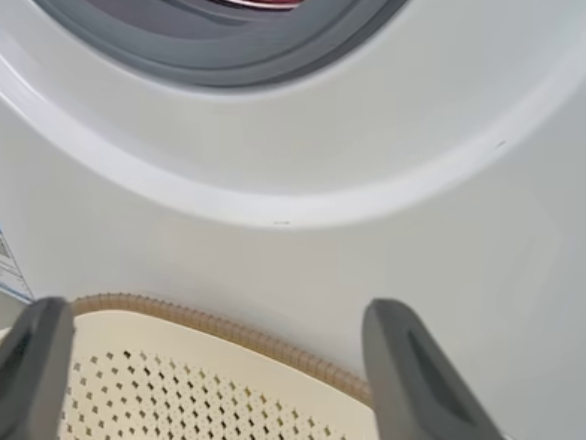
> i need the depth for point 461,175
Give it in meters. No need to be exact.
0.33 meters
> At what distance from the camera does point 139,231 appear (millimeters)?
504 millimeters
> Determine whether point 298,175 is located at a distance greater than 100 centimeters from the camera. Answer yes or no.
no
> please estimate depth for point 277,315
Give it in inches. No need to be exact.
19 inches
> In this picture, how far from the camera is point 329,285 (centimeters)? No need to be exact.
43 centimeters
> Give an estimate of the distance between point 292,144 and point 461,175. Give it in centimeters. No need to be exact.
10 centimeters
